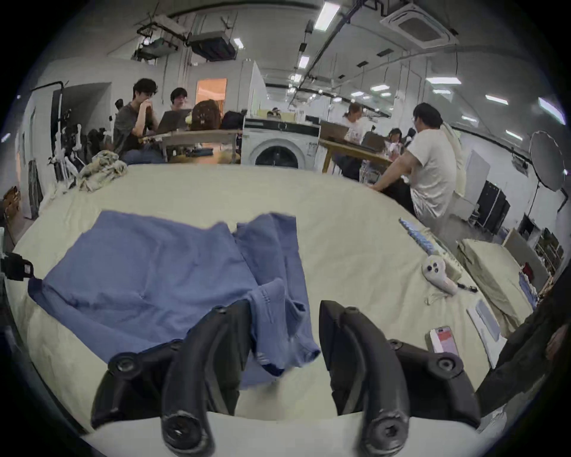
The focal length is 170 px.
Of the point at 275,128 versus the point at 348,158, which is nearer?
the point at 275,128

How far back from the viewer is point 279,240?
338 millimetres

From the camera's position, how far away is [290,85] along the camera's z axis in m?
5.50

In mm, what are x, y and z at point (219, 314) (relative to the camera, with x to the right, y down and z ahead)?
(-35, 45, 78)

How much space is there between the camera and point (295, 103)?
19.774 ft

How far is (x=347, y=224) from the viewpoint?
1.549 feet

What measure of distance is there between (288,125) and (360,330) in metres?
1.31

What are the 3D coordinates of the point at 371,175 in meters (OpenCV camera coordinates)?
(1.359, -0.839, 2.365)

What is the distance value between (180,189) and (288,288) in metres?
0.52

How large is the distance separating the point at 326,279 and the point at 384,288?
0.13 meters

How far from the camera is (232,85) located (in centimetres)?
412.0

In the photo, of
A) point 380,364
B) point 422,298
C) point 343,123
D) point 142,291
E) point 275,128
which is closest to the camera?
point 380,364

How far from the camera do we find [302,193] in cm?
60.9

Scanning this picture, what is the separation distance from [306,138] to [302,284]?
46.52 inches

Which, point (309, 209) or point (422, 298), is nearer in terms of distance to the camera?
point (422, 298)

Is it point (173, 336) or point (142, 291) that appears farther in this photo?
point (142, 291)

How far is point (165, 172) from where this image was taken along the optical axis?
2.221ft

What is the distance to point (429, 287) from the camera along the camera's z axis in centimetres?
29.9

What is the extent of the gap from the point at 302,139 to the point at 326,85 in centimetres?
728.4

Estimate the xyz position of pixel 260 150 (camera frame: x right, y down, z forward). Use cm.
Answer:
(-19.5, -60.3, 120.3)

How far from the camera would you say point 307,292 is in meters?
0.27

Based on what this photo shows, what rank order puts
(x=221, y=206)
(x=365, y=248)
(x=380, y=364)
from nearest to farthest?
(x=380, y=364), (x=365, y=248), (x=221, y=206)

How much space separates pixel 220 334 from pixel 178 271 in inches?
9.73
